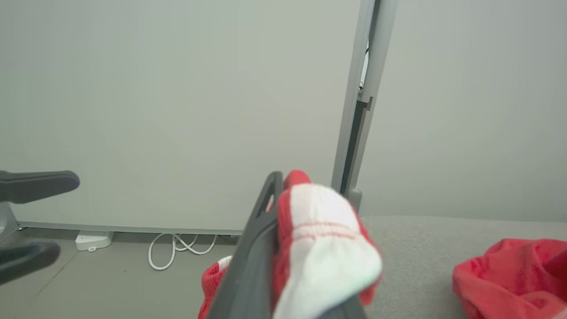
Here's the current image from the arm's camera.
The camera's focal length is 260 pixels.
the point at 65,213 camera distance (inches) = 28.9
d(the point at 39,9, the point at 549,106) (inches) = 48.7
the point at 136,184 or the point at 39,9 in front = point at 39,9
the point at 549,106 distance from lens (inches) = 24.5
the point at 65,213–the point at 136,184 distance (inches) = 10.1
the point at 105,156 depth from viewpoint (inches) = 26.1
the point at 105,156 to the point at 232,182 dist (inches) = 13.2
